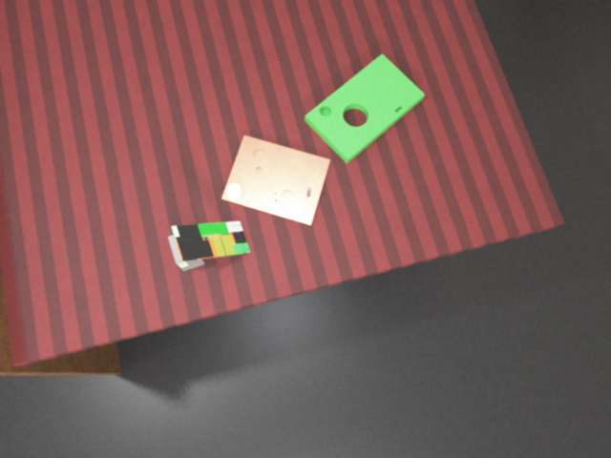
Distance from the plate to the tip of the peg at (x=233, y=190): 11 millimeters
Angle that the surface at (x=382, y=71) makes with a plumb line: 90 degrees
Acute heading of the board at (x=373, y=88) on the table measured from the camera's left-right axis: 42 degrees
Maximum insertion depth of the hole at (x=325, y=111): 15 millimeters
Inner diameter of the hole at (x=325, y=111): 24 millimeters
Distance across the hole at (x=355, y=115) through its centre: 51 millimeters
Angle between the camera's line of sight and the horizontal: 74 degrees
